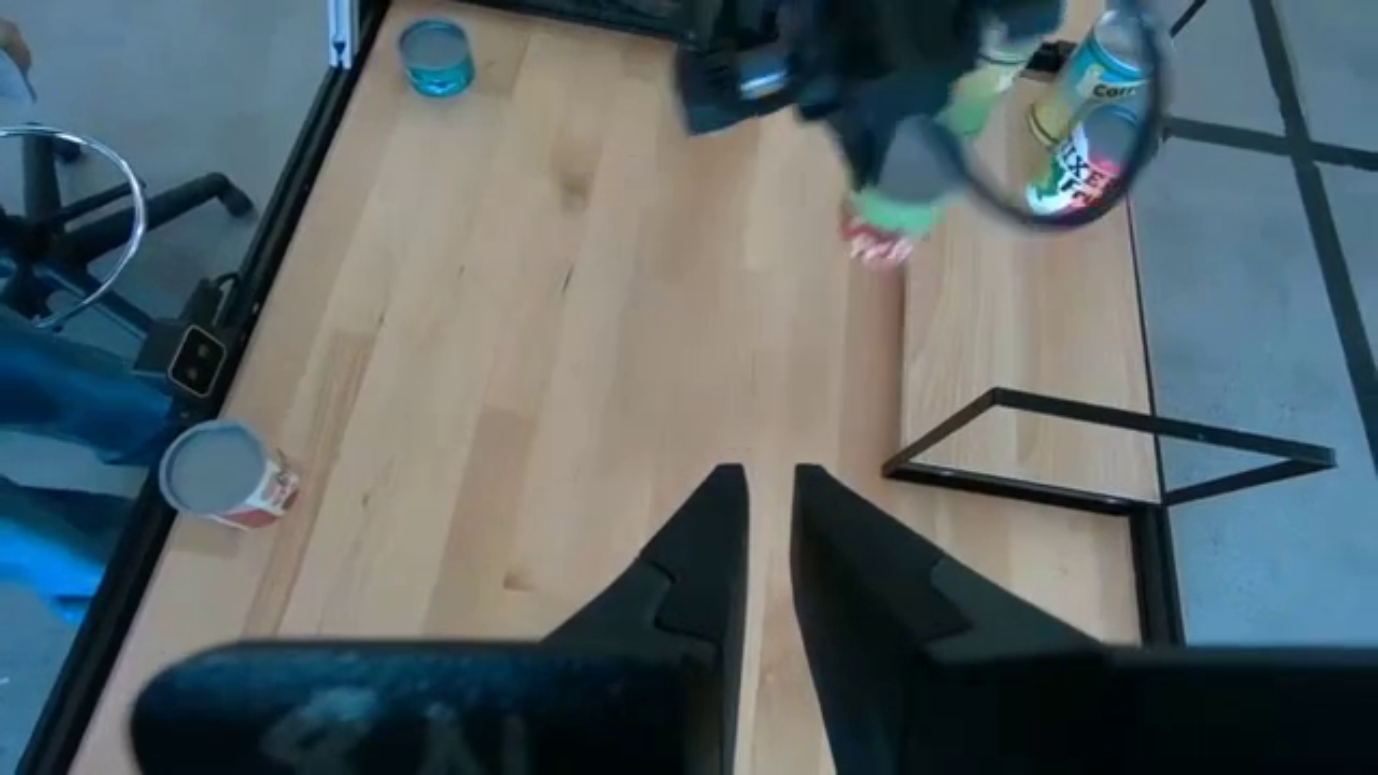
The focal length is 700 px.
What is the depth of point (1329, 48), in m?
2.112
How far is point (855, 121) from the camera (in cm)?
35.2
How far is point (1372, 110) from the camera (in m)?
2.027
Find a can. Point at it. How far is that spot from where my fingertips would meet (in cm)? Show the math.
Where the fingertips would meet: pixel (755, 500), depth ~ 10.9 cm
Can: pixel (1103, 76), depth ~ 56.5 cm
Ahead = object depth - fingertip depth = 56.5 - 10.9 = 45.6 cm
Right of the fingertips ~ 33.0 cm
Down from the fingertips ~ -26.7 cm
Distance = sqrt(ahead**2 + right**2 + down**2) = sqrt(45.6**2 + 33.0**2 + (-26.7)**2) = 62.3 cm
